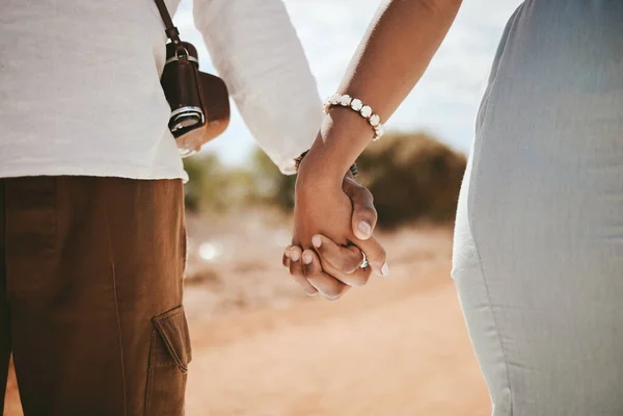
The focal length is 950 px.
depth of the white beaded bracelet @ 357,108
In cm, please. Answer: 100.6 centimeters or so.
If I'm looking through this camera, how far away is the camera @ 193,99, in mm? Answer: Roughly 1124 millimeters.
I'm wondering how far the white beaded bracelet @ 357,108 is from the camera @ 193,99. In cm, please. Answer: About 22.4 centimeters apart.
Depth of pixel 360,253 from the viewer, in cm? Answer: 114.8 centimeters from the camera.
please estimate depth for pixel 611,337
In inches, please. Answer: Somewhere near 31.8 inches.
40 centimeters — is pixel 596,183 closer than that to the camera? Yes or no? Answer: No
